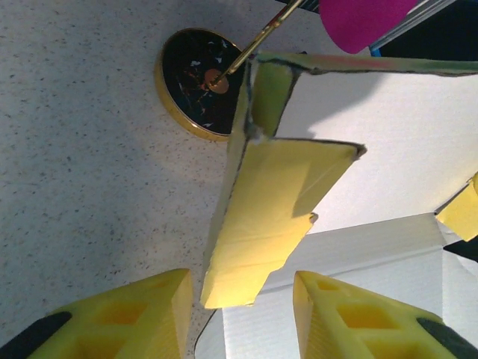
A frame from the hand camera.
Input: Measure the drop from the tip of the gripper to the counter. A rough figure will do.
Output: ~0.23 m
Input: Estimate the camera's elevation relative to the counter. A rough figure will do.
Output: ~0.32 m
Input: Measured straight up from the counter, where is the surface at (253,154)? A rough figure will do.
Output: ~0.26 m
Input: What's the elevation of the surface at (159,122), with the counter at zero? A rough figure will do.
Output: ~0.00 m
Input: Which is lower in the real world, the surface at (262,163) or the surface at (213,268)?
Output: the surface at (213,268)
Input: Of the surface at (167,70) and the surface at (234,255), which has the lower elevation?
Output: the surface at (167,70)
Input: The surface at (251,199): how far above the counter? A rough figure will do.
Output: ~0.25 m
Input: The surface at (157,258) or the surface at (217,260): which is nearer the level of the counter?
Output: the surface at (157,258)
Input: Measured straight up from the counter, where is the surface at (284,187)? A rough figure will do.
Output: ~0.25 m
